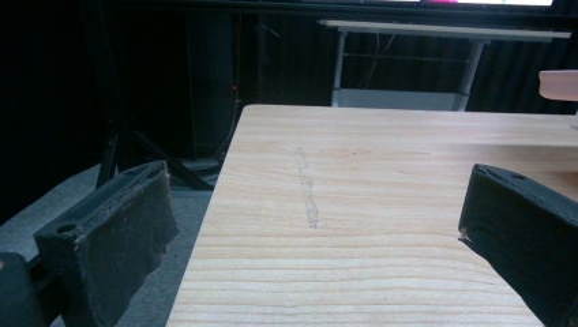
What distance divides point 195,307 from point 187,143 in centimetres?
118.9

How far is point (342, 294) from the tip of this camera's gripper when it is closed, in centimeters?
9.2

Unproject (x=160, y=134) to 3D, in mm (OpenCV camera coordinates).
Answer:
(-543, -125, 1243)

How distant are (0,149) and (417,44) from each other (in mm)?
1494

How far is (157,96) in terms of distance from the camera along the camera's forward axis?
3.825ft

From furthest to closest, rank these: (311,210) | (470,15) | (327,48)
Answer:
1. (327,48)
2. (470,15)
3. (311,210)

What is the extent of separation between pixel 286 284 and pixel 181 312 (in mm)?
60

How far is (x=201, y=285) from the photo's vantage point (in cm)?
17.3

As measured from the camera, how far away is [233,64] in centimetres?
114.9

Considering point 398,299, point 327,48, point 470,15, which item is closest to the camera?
point 398,299

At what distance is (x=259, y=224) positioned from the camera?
0.225 m

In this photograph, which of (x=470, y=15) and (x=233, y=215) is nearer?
(x=233, y=215)

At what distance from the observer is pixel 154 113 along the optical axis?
119.7 centimetres

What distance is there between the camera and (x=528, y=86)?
145.1 centimetres

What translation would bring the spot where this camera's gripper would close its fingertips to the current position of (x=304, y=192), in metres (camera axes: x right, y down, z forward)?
(0.004, 0.019, 0.153)

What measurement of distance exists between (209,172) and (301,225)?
1.099 m

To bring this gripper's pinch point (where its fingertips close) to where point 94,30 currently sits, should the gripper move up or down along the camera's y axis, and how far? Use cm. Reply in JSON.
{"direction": "up", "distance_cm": 33.8}

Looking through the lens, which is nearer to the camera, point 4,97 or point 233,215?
point 233,215

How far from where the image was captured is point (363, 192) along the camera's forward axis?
271mm

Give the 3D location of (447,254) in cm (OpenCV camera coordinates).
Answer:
(11.0, 6.3, 20.5)

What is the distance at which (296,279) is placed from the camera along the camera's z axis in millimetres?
180

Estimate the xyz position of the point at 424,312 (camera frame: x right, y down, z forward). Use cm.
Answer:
(7.5, 8.3, 16.3)

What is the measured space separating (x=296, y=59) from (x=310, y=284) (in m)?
1.138

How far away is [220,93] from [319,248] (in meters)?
1.092

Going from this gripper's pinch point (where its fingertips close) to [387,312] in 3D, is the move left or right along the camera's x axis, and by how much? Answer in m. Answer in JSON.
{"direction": "right", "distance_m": 0.045}

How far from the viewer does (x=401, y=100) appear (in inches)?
51.01

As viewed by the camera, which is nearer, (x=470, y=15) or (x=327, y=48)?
(x=470, y=15)
